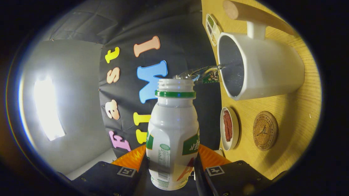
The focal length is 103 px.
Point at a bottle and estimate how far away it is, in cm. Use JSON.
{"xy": [172, 132], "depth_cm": 8.2}
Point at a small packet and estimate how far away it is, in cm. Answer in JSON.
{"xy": [212, 29], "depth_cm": 33.4}
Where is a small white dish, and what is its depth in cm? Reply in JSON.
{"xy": [229, 127], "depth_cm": 34.6}
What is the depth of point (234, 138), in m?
0.274
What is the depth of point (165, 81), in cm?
8.7
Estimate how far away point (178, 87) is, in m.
0.086
